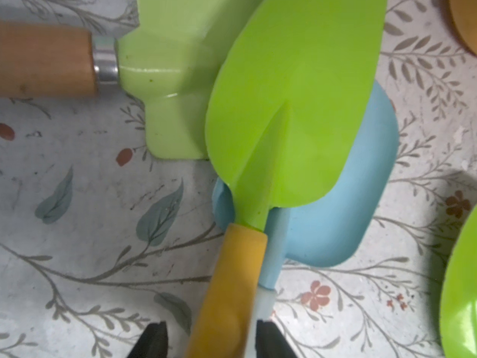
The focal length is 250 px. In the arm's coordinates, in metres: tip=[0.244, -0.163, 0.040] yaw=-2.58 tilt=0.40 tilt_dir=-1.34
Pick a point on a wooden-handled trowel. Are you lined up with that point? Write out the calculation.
Wooden-handled trowel: at (171, 63)
Spot straight below the gripper: (206, 334)
Error right in the image ≈ -0.012 m
Error up in the image ≈ 0.097 m
Image right, in the arm's axes = (cos(yaw), sin(yaw)) = (cos(-2.58), sin(-2.58)) = (-0.846, -0.533)
Image up, in the arm's axes = (-sin(yaw), cos(yaw)) = (0.533, -0.846)
Move = error right × image right + error up × image up = -0.012 × (-0.846, -0.533) + 0.097 × (0.533, -0.846) = (0.062, -0.076) m
New position = tip + move = (0.244, -0.163) + (0.062, -0.076) = (0.306, -0.239) m
Length of the move = √(0.062² + (-0.076)²) = 0.098 m
Lined up (within 0.02 m)? 0.098 ≥ 0.02, so no
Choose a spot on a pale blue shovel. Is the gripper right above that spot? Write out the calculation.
Pale blue shovel: at (335, 232)
Spot straight below the gripper: (206, 334)
Error right in the image ≈ 0.064 m
Error up in the image ≈ 0.030 m
Image right, in the arm's axes = (cos(yaw), sin(yaw)) = (cos(-2.58), sin(-2.58)) = (-0.846, -0.533)
Image up, in the arm's axes = (-sin(yaw), cos(yaw)) = (0.533, -0.846)
Move = error right × image right + error up × image up = 0.064 × (-0.846, -0.533) + 0.030 × (0.533, -0.846) = (-0.038, -0.059) m
New position = tip + move = (0.244, -0.163) + (-0.038, -0.059) = (0.206, -0.222) m
Length of the move = √((-0.038)² + (-0.059)²) = 0.070 m
Lined up (within 0.02 m)? 0.070 ≥ 0.02, so no
